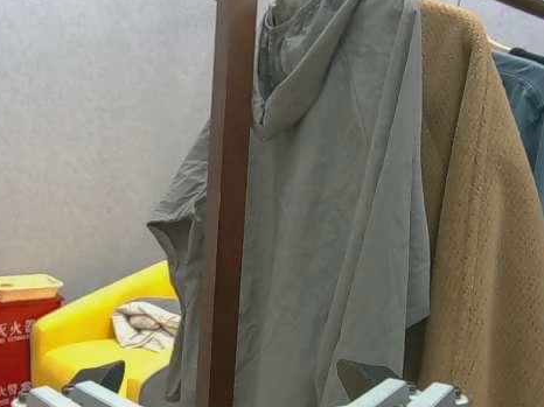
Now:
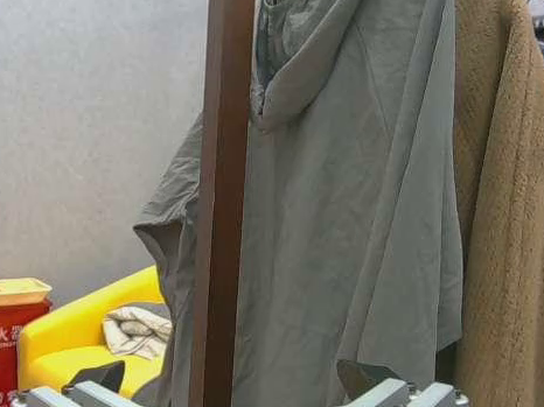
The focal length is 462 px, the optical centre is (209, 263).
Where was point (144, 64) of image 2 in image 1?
[151, 67]
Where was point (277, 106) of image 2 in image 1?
[275, 118]
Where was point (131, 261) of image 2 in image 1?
[139, 258]
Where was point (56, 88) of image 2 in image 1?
[67, 90]
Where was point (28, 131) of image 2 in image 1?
[40, 132]
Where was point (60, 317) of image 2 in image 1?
[71, 312]
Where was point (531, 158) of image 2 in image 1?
[488, 163]
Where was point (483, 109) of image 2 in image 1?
[450, 121]
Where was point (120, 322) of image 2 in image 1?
[129, 316]
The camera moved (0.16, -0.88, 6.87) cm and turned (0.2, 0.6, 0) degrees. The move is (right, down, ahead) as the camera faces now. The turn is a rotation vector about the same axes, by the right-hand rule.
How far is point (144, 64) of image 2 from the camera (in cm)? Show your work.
Match in image 1: (151, 67)
Lens distortion: small
With the camera's turn undone = (151, 67) rotated by (-0.2, -0.6, 0) degrees = (146, 69)
Disparity in y = 69 - 64 = 5 px, too small to triangulate
Estimated depth: about 233.3 cm
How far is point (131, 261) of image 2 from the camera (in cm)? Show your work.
Match in image 1: (139, 258)
Lens distortion: small
With the camera's turn undone = (139, 258) rotated by (-0.2, -0.6, 0) degrees = (134, 260)
Disparity in x = 134 - 131 = 3 px, too small to triangulate
Estimated depth: about 243.0 cm
